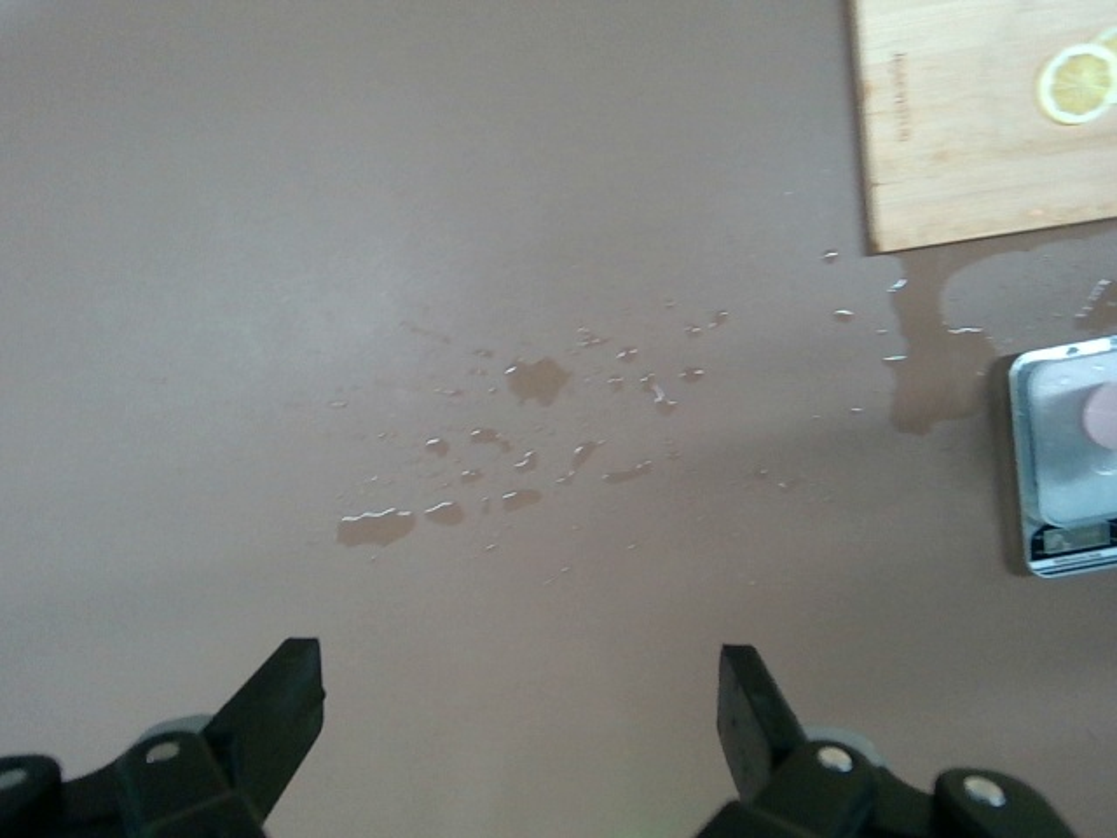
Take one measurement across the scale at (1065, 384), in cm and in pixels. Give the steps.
Physical size ~ 20.3 cm
Edges: (1062, 346), (1062, 575)
Size in the image = 575 - 346 = 229 px
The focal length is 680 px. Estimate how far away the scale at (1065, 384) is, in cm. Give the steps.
Depth = focal length * physical size / size in the image = 680 * 20.3 / 229 = 60.3 cm
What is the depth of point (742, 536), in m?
0.611
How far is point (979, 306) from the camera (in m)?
0.578
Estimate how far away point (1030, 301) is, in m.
0.577
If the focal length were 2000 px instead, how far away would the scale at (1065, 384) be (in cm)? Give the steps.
Depth = focal length * physical size / size in the image = 2000 * 20.3 / 229 = 177.3 cm
